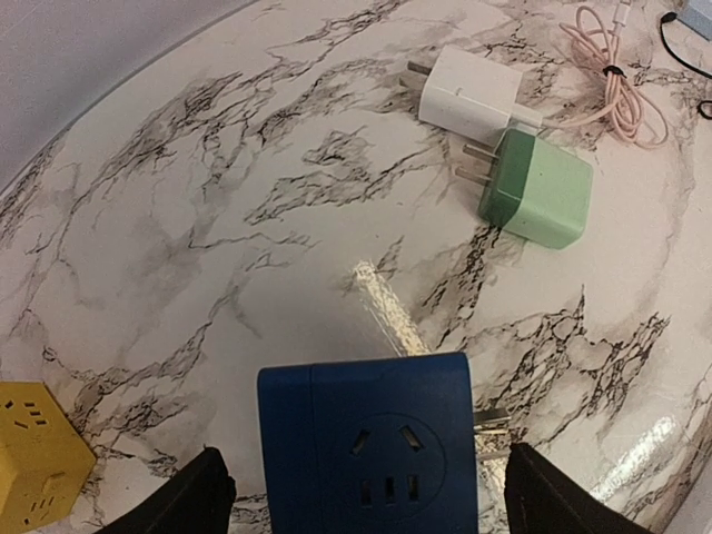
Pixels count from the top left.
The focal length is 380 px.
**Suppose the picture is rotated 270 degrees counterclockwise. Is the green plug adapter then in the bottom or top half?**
bottom

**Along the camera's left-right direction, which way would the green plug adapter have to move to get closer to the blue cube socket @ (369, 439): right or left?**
left

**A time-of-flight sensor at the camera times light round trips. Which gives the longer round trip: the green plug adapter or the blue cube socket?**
the green plug adapter

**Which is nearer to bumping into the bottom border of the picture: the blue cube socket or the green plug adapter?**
the blue cube socket

